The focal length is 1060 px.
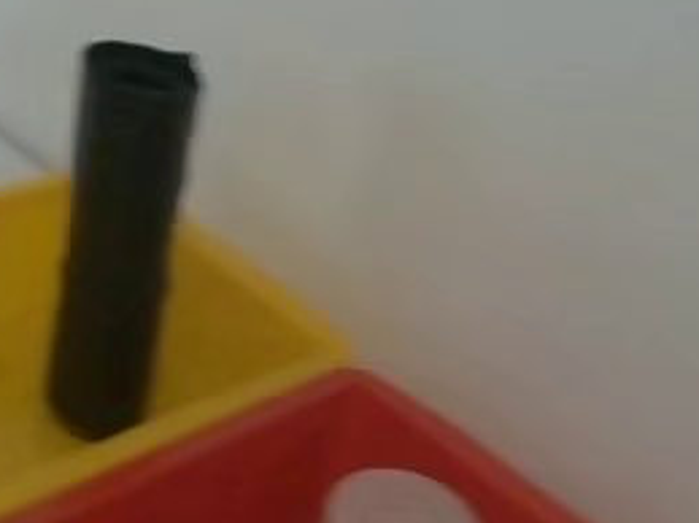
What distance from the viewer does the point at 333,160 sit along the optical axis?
492mm

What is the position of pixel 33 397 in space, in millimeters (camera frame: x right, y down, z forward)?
(-139, 60, 455)

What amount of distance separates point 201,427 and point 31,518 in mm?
75

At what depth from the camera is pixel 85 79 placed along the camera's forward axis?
0.373m

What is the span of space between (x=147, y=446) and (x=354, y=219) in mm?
175

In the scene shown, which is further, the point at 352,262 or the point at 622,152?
the point at 352,262

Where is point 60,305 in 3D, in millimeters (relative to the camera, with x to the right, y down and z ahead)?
(-116, 18, 417)

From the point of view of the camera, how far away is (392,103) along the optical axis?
46.4 centimetres

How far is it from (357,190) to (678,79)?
6.11 inches

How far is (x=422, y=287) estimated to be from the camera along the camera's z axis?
47.4 cm

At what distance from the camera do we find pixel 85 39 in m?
0.594

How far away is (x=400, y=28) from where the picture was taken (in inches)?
17.85

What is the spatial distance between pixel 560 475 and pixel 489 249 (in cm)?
9.9

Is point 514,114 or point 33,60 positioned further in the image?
point 33,60

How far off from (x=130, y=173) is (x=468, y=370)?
0.175 metres

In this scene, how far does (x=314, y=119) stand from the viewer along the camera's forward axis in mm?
495

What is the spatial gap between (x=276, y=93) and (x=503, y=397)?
176 millimetres

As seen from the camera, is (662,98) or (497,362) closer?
(662,98)

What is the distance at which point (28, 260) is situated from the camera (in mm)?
483

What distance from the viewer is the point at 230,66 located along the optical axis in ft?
1.715

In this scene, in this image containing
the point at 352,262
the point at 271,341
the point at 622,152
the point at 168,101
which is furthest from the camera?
the point at 352,262

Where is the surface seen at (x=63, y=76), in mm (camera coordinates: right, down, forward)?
(-167, -107, 614)

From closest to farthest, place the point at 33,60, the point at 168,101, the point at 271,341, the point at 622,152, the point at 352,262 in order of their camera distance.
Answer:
1. the point at 168,101
2. the point at 622,152
3. the point at 271,341
4. the point at 352,262
5. the point at 33,60
